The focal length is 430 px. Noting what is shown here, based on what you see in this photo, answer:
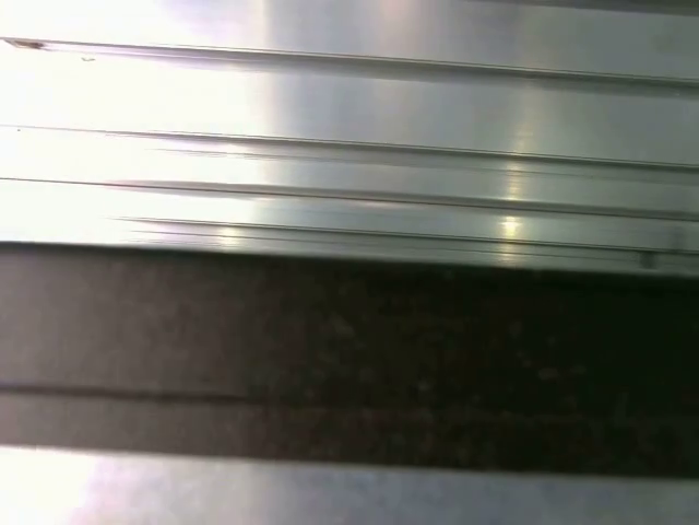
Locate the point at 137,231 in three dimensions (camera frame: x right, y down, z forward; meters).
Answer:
(-0.101, -0.018, 0.203)

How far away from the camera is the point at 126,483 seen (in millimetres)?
169

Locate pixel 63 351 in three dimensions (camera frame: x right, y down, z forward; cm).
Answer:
(-11.7, 3.4, 17.6)

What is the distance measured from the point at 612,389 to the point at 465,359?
0.06 m

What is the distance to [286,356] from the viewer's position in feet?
0.58

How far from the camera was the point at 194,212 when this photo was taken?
7.93 inches

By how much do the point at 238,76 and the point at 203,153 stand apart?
0.125ft

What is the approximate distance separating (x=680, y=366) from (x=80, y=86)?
0.940ft

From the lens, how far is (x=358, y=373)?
6.88 inches

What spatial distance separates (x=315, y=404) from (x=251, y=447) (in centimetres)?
3.0

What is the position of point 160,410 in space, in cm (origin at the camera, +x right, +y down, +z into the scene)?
(-7.6, 5.7, 17.2)

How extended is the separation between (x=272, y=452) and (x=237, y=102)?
0.495 ft

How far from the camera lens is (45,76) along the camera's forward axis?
195 mm

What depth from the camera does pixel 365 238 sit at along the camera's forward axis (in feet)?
0.66

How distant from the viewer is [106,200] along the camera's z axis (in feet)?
0.66

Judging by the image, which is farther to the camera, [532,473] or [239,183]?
[239,183]

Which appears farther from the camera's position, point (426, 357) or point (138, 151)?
point (138, 151)

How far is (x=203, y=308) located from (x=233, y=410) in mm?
43

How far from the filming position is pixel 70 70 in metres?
0.20

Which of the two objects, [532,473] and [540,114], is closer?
[532,473]

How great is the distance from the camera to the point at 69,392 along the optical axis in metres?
0.17
